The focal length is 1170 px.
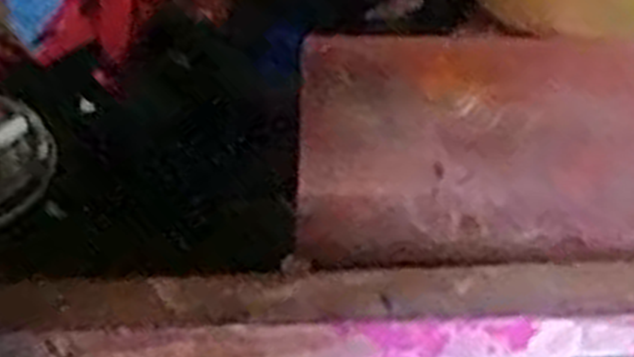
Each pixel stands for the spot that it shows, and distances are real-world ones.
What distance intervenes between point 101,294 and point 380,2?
1.102ft

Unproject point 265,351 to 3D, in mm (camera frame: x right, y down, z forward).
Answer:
(-19, 64, 432)

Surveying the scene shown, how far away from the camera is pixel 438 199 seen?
0.461 metres

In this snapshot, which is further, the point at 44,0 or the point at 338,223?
the point at 44,0

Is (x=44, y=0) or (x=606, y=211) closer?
(x=606, y=211)

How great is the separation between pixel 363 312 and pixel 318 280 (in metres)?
0.022

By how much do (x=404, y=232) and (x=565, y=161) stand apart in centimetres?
7.0

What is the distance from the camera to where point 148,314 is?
0.428 metres

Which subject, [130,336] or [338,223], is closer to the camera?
[130,336]

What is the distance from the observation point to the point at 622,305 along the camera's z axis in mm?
431

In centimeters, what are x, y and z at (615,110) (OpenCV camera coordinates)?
(12.7, -2.9, 49.7)

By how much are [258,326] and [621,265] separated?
14.3cm

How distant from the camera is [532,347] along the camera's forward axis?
1.427ft

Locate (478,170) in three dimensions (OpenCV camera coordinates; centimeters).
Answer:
(6.2, -0.3, 45.2)

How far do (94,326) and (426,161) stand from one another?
0.140m

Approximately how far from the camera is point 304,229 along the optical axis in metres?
0.477

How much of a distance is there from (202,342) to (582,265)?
5.90 inches

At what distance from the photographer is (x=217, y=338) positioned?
0.429 metres

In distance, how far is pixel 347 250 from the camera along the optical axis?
47.8 centimetres

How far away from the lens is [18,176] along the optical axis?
553 mm

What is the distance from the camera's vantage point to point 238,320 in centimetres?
42.8

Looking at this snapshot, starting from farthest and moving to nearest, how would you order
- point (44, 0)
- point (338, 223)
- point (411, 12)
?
point (411, 12), point (44, 0), point (338, 223)

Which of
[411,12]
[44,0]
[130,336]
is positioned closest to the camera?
[130,336]
